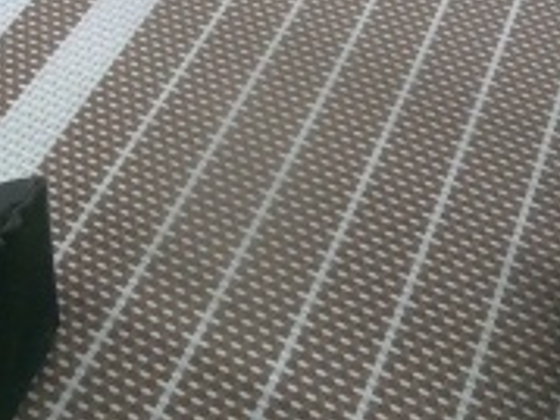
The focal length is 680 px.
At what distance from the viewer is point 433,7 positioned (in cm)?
13.2

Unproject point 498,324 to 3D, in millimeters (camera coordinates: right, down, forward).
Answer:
(33, 17, 105)

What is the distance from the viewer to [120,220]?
10.9 centimetres

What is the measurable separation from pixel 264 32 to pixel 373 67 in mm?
22

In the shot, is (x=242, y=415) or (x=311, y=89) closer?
(x=242, y=415)

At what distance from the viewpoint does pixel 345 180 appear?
0.377 ft

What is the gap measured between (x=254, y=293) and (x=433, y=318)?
27 mm

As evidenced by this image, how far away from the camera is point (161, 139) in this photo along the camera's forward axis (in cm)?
11.6

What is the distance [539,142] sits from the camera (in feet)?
0.394

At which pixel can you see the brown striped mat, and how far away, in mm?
(370, 29), 129 mm

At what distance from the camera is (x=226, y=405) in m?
0.098

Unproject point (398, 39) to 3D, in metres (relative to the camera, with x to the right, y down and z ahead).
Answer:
(0.022, -0.032, 0.129)

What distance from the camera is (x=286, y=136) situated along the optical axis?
0.387 ft

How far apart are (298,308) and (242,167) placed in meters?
0.026

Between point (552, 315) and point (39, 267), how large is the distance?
7.5 cm

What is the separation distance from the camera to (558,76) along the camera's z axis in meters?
0.127

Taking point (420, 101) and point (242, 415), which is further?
point (420, 101)
